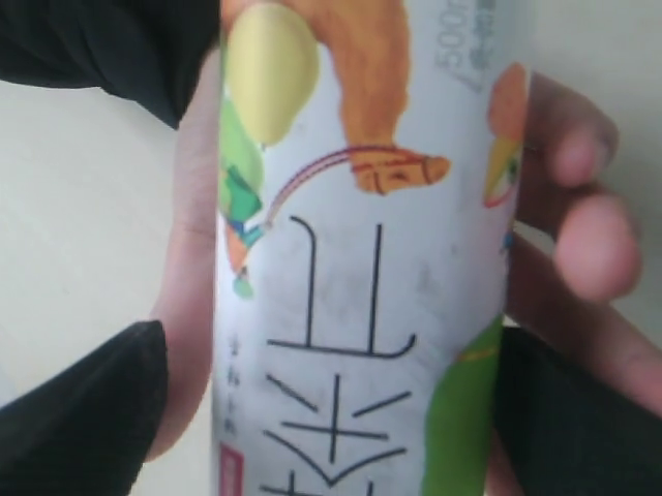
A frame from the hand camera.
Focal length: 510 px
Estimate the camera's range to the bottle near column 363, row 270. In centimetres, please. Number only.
8.4

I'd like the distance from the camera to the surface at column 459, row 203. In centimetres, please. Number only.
8.4

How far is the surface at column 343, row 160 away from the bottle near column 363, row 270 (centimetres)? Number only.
1.8

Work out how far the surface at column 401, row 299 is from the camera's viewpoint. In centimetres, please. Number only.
8.5

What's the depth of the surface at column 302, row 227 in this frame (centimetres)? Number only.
8.4

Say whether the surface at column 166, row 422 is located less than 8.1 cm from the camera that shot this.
No.

